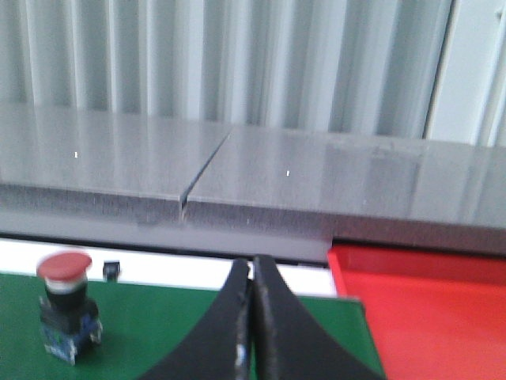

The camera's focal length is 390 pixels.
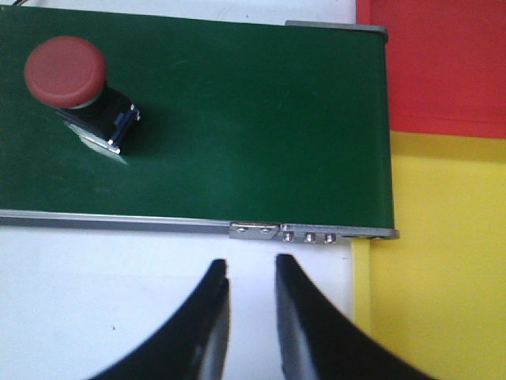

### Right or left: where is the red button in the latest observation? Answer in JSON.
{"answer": "left"}

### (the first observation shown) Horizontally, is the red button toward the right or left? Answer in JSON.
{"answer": "left"}

